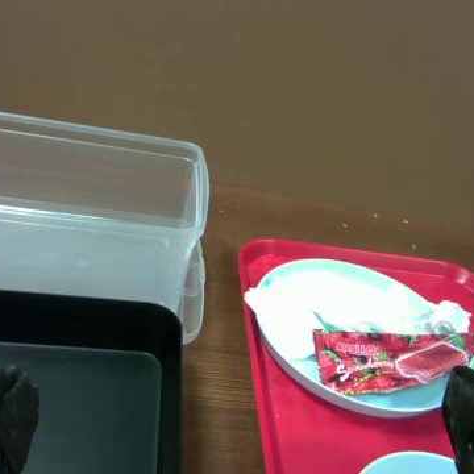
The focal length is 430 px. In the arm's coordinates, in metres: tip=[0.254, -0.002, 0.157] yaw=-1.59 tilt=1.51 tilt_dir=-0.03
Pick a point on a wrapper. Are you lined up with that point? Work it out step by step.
Wrapper: pixel (385, 362)
Spot straight below the gripper: below the image
Error right in the image ≈ 0.143 m
Error up in the image ≈ 0.172 m
Image right, in the arm's axes = (cos(yaw), sin(yaw)) = (cos(-1.59), sin(-1.59)) = (-0.019, -1.000)
Image up, in the arm's axes = (-sin(yaw), cos(yaw)) = (1.000, -0.019)
Move = error right × image right + error up × image up = 0.143 × (-0.019, -1.000) + 0.172 × (1.000, -0.019) = (0.169, -0.146) m
Goal = tip + move = (0.254, -0.002) + (0.169, -0.146) = (0.423, -0.148) m
Distance to move = √(0.169² + (-0.146)²) = 0.223 m
Lined up (within 0.02 m)? 0.223 ≥ 0.02, so no
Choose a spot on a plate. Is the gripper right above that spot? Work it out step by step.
Plate: pixel (311, 377)
Spot straight below the gripper: below the image
Error right in the image ≈ 0.087 m
Error up in the image ≈ 0.161 m
Image right, in the arm's axes = (cos(yaw), sin(yaw)) = (cos(-1.59), sin(-1.59)) = (-0.019, -1.000)
Image up, in the arm's axes = (-sin(yaw), cos(yaw)) = (1.000, -0.019)
Move = error right × image right + error up × image up = 0.087 × (-0.019, -1.000) + 0.161 × (1.000, -0.019) = (0.159, -0.090) m
Goal = tip + move = (0.254, -0.002) + (0.159, -0.090) = (0.413, -0.092) m
Distance to move = √(0.159² + (-0.090)²) = 0.183 m
Lined up (within 0.02 m)? 0.183 ≥ 0.02, so no
